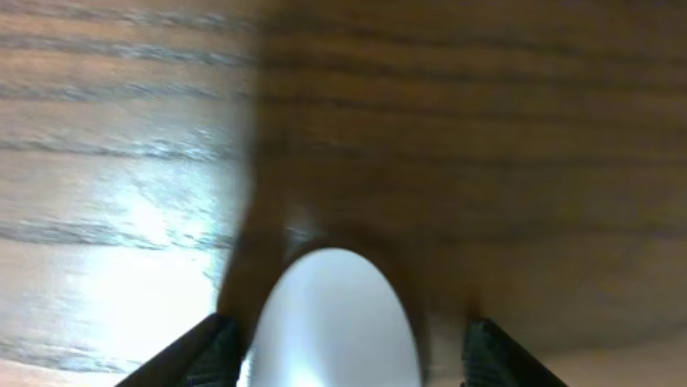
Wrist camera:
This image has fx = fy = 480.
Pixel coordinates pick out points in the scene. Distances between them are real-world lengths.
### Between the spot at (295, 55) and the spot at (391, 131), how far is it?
Around 21 mm.

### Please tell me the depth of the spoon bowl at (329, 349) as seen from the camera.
Estimated at 91 mm.

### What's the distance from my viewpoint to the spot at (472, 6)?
Roughly 76 mm.

